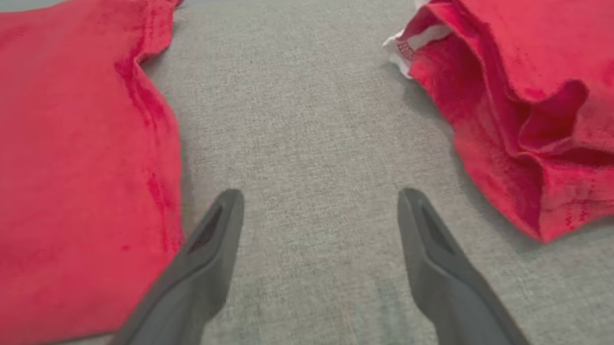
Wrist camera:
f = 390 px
Which one is closer to the lens, point x=329, y=85 or point x=143, y=248, in this image?
(a) point x=143, y=248 (b) point x=329, y=85
a
Point x=204, y=193 — depth?
(a) 103 mm (b) 168 mm (c) 63 mm (d) 38 mm
b
Find the distance between point x=97, y=343 and the camera.
(a) 209 mm (b) 130 mm (c) 82 mm (d) 334 mm
b
Could you estimate how far point x=390, y=331 is from the camera?
(a) 586 mm (b) 130 mm (c) 276 mm (d) 62 mm
b
How far is point x=591, y=280 from me, looking through this camera?
(a) 232 mm (b) 395 mm (c) 670 mm (d) 137 mm
d
Has point x=530, y=144 got more than 200 mm of space between it and the camera?
(a) No (b) Yes
a
